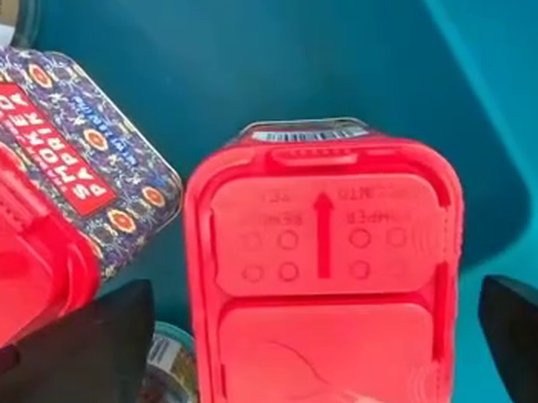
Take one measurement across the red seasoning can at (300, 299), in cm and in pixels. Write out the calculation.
Physical span ≈ 4.8 cm
Opposite edges: (190, 299), (455, 299)
Span in the image = 455 - 190 = 265 px
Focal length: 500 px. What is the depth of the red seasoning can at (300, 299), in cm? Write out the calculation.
Distance from the camera = focal length · physical span / span in the image = 500 · 4.8 / 265 = 9.1 cm
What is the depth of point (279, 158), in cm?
8.5
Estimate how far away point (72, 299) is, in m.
0.090
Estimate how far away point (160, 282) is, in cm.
17.8
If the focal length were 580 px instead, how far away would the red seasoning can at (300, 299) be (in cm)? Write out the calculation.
Distance from the camera = focal length · physical span / span in the image = 580 · 4.8 / 265 = 10.5 cm
